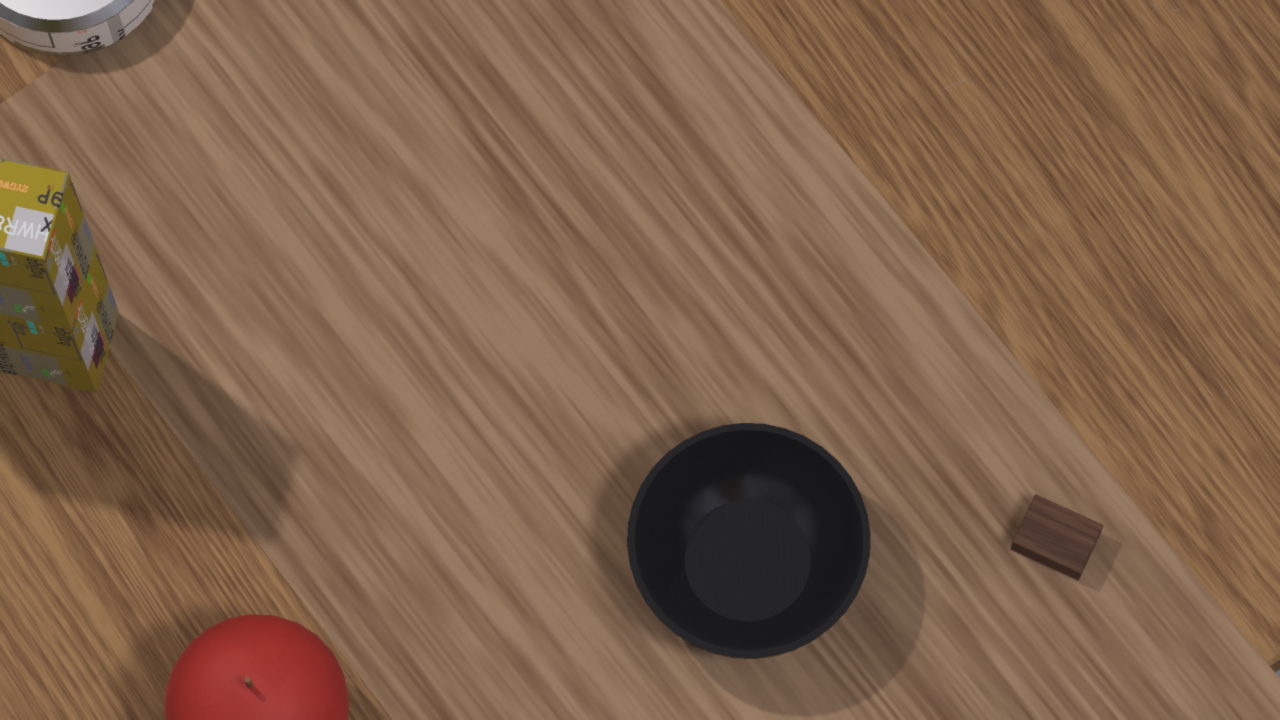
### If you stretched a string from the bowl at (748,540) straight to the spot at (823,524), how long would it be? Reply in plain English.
The bowl at (748,540) and the spot at (823,524) sit about 0.03 m from each other.

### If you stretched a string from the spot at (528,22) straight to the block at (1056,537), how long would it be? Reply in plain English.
The spot at (528,22) and the block at (1056,537) sit about 0.32 m from each other.

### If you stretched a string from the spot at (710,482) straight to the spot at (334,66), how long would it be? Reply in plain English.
The spot at (710,482) and the spot at (334,66) sit about 0.24 m from each other.

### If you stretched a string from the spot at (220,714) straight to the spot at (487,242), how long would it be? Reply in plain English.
The spot at (220,714) and the spot at (487,242) sit about 0.25 m from each other.

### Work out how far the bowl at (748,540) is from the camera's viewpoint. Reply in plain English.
In this image, the depth of the bowl at (748,540) is roughly 1.88 m.

